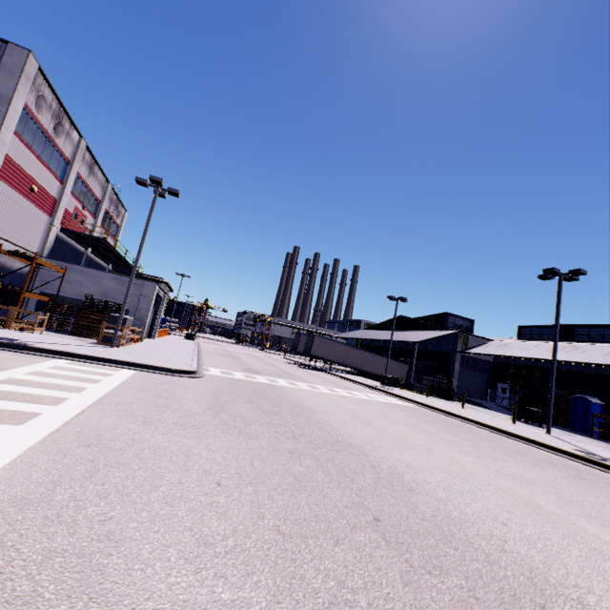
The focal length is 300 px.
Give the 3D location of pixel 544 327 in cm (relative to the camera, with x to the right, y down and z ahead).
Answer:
(2898, 271, 3688)

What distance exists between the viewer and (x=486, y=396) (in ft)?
125

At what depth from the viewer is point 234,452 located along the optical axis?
6.12 m

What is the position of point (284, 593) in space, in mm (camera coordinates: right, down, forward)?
(-193, 2721, 2879)

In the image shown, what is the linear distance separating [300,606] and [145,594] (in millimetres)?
1355

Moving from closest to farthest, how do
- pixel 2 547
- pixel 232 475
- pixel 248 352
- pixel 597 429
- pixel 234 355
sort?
pixel 2 547 < pixel 232 475 < pixel 597 429 < pixel 234 355 < pixel 248 352

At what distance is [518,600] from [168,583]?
3790 millimetres

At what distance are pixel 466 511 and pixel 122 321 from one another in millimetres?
19674

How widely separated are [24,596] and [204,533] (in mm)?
1575

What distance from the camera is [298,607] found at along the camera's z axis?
275 cm

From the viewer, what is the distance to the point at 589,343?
101 ft

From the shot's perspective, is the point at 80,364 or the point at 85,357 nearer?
the point at 80,364

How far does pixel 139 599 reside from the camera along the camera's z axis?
2.51m

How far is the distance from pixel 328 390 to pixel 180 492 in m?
16.3

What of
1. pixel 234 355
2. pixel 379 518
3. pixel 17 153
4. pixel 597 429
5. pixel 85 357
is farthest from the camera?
pixel 234 355

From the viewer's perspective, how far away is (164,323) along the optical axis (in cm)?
7862

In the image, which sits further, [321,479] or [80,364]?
[80,364]

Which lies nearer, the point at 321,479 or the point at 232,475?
the point at 232,475

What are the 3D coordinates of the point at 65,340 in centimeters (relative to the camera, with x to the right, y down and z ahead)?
(-1259, 188, 1602)

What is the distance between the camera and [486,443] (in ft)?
40.9

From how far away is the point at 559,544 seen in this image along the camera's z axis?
4.97 meters

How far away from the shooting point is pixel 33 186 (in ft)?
65.5

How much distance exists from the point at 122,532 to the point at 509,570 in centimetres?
478
